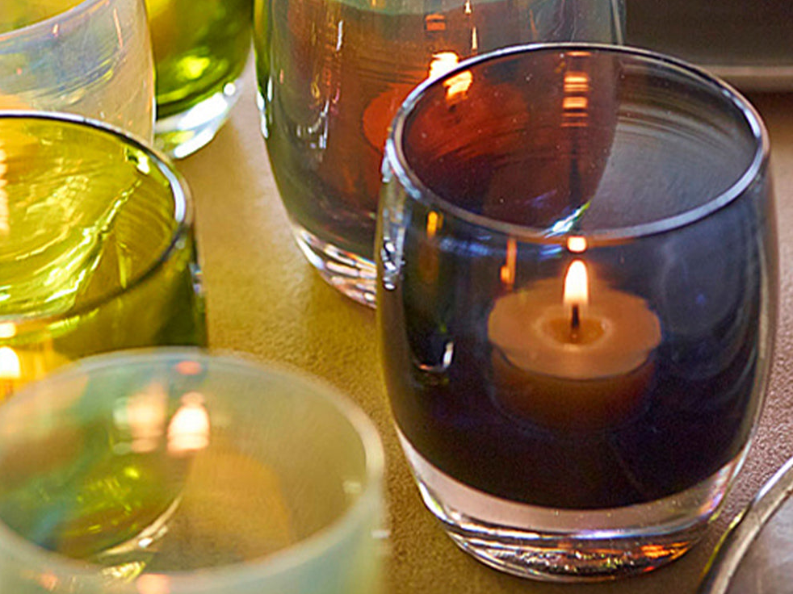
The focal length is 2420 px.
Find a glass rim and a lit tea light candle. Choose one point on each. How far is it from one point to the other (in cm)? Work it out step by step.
Glass rim: at (188, 575), depth ≈ 37.5 cm
Lit tea light candle: at (572, 351), depth ≈ 44.6 cm
Offset in the image plane ≈ 7.4 cm
Depth offset = 44.6 − 37.5 = 7.1 cm
Distance = √(offset in the image plane² + depth offset²) = √(7.4² + 7.1²) = 10.3 cm
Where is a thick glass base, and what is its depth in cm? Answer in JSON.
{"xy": [569, 529], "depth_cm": 46.3}
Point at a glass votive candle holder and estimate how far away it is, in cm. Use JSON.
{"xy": [575, 301], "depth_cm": 44.2}
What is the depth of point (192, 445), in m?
0.43
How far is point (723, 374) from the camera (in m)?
0.45
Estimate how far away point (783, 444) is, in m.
0.50
